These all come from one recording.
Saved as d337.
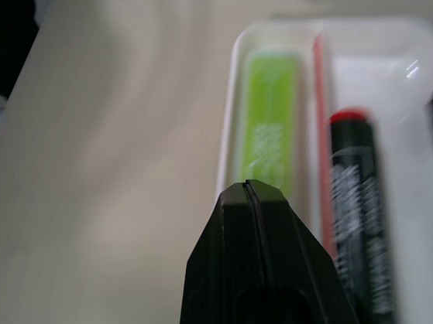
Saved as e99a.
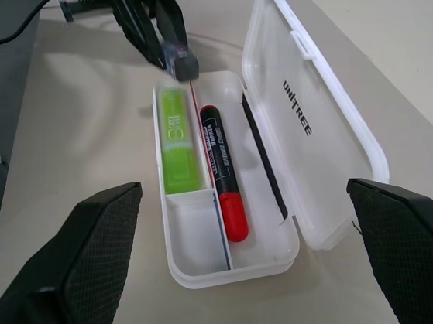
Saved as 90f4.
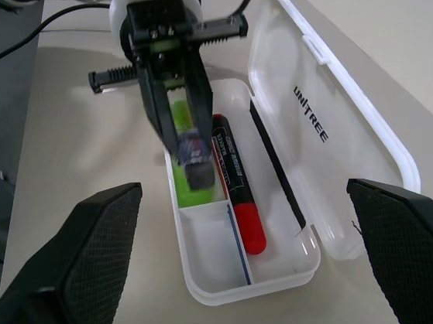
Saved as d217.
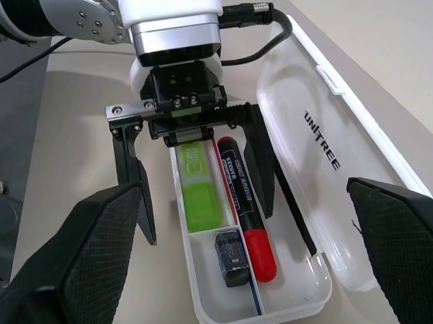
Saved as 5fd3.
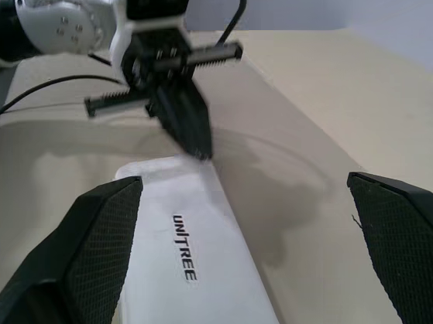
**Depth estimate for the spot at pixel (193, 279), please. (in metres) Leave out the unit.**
0.202

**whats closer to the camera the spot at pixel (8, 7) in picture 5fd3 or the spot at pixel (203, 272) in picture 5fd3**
spot at pixel (203, 272) in picture 5fd3

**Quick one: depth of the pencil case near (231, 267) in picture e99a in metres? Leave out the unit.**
0.186

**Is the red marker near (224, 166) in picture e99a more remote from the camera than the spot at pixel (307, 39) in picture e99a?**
yes

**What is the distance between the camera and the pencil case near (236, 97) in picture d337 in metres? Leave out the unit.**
0.134

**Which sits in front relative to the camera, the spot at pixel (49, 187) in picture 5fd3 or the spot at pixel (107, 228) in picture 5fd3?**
spot at pixel (107, 228) in picture 5fd3

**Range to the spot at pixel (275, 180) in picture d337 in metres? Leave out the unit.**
0.107

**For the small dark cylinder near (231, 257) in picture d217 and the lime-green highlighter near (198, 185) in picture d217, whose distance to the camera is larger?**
lime-green highlighter

